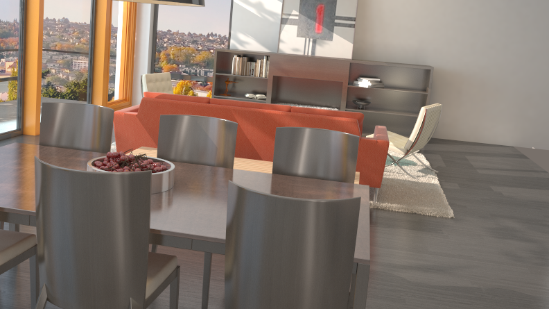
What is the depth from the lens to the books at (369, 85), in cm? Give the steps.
Opposite edges: (351, 85), (383, 85)
Actual size parallel to the image plane ~ 51.0 cm
Size in the image = 383 - 351 = 32 px
Focal length ~ 610 px
Depth = focal length * actual size / size in the image = 610 * 51.0 / 32 = 972.2 cm
